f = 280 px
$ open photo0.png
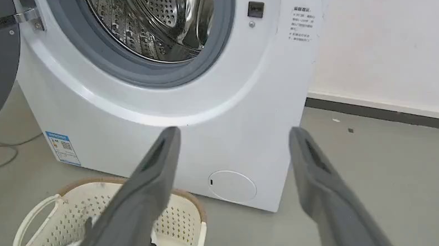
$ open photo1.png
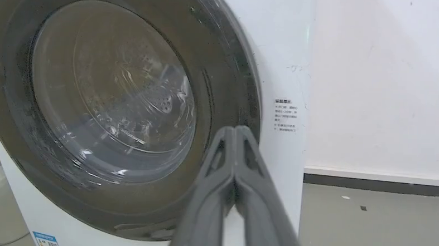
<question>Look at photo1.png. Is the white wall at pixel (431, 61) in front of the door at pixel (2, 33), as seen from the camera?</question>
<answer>No.</answer>
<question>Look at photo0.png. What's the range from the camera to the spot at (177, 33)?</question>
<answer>About 86.6 cm.</answer>
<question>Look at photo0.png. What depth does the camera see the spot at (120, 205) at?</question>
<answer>About 7.8 cm.</answer>
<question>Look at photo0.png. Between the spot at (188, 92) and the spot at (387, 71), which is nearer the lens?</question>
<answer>The spot at (188, 92).</answer>
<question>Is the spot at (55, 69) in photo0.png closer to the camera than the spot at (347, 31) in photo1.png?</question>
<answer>Yes.</answer>
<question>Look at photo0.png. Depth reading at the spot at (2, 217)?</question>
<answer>About 66.8 cm.</answer>
